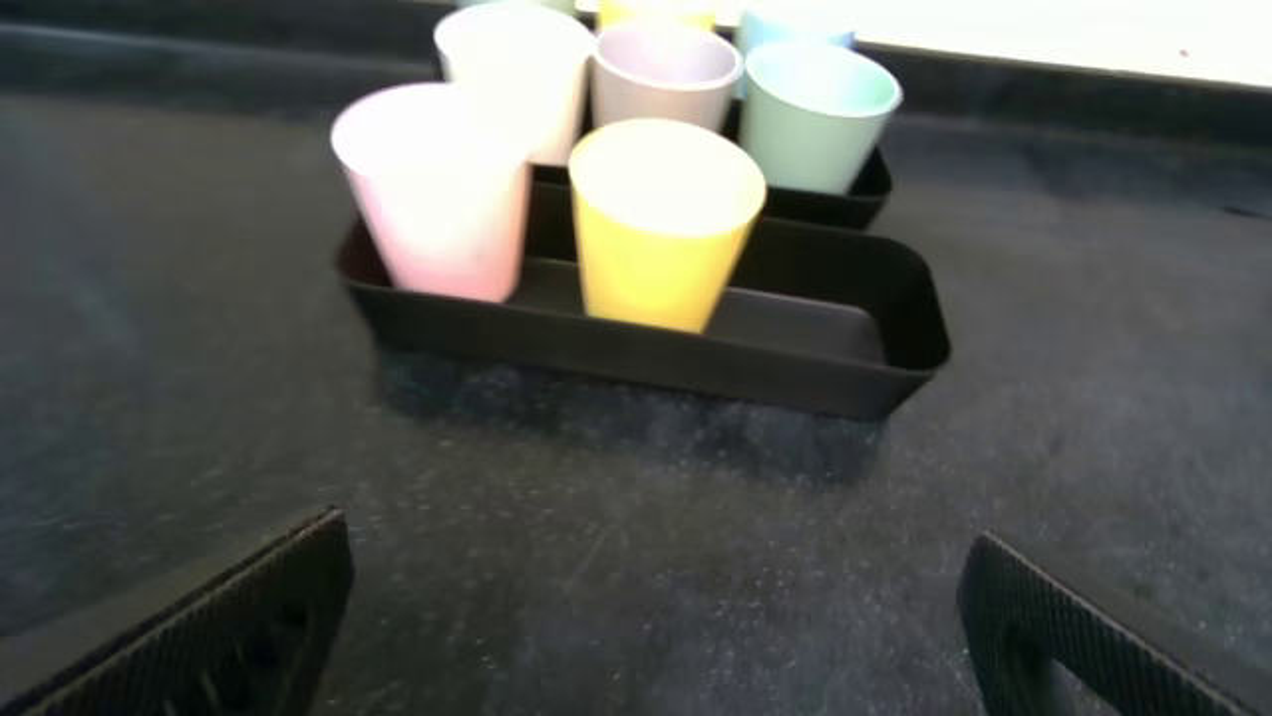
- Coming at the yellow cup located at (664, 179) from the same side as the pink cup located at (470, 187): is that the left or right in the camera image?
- Left.
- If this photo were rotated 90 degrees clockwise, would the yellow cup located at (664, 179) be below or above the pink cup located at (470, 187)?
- Below.
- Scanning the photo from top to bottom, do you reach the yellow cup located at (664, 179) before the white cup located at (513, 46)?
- No.
